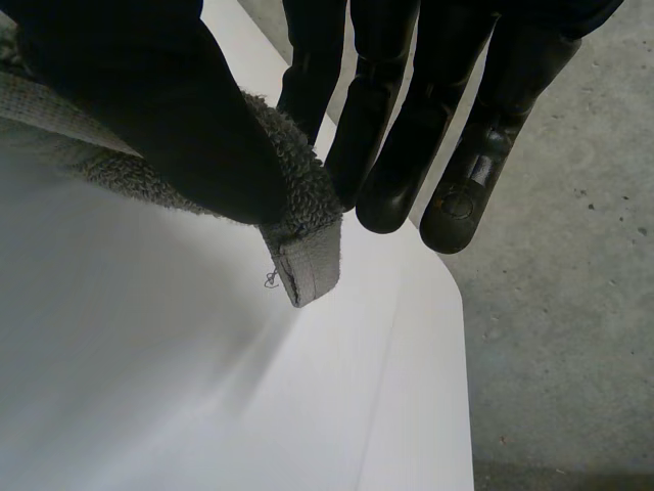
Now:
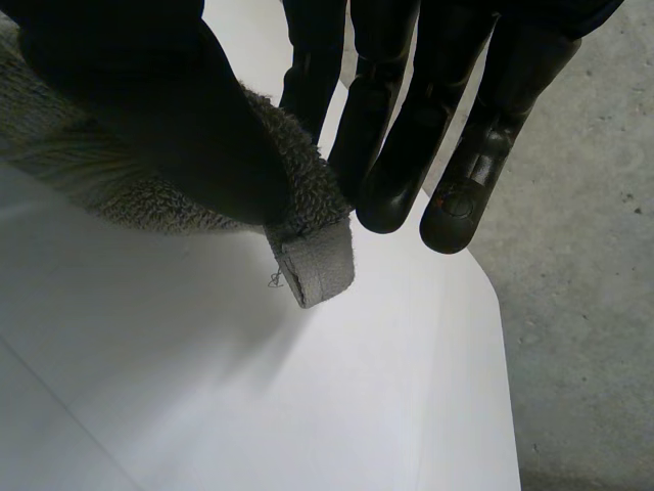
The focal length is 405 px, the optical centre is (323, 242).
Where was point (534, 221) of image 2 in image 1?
[495, 218]
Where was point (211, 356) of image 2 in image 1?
[129, 366]
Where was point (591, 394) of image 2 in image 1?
[553, 385]
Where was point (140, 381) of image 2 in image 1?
[43, 395]
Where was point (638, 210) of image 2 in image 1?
[591, 205]
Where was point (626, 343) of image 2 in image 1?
[585, 335]
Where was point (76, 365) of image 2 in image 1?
out of view
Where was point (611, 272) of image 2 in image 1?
[568, 266]
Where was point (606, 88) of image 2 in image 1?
[557, 87]
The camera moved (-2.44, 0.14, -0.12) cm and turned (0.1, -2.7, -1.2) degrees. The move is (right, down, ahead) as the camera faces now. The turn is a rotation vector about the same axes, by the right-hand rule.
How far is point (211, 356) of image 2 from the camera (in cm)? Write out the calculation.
In image 1: (129, 366)
Lens distortion: small
With the camera's turn undone = (129, 366) rotated by (-0.1, 2.7, 1.2) degrees = (149, 360)
Disparity in x = 149 - 211 = -62 px
Pixels from centre = 149 - 323 = -174 px
Depth = (focal length * move right - pixels from centre * move ahead) / disparity = (405 * (-2.44) - (-174) * (-0.12)) / (-62) = (-988.2 - 20.88) / (-62) = -1009.08 / (-62) = 16.3 cm
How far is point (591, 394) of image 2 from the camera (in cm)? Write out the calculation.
In image 1: (553, 385)
Lens distortion: small
With the camera's turn undone = (553, 385) rotated by (-0.1, 2.7, 1.2) degrees = (576, 395)
Disparity in x = 576 - 591 = -15 px
Pixels from centre = 576 - 323 = 253 px
Depth = (focal length * move right - pixels from centre * move ahead) / disparity = (405 * (-2.44) - 253 * (-0.12)) / (-15) = (-988.2 - (-30.36)) / (-15) = -957.84 / (-15) = 63.9 cm
